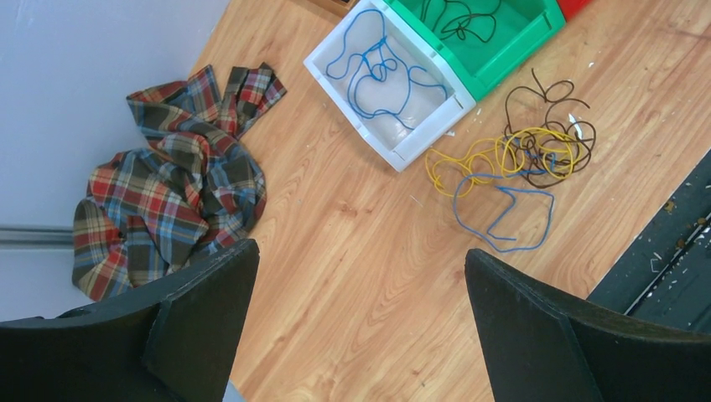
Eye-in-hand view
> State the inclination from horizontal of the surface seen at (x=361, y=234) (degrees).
0 degrees
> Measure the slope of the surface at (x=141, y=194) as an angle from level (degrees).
7 degrees
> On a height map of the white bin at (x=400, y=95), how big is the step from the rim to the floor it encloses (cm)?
7 centimeters
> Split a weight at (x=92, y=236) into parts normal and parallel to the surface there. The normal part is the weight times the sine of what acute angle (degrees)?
62 degrees
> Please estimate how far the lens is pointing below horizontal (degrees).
64 degrees
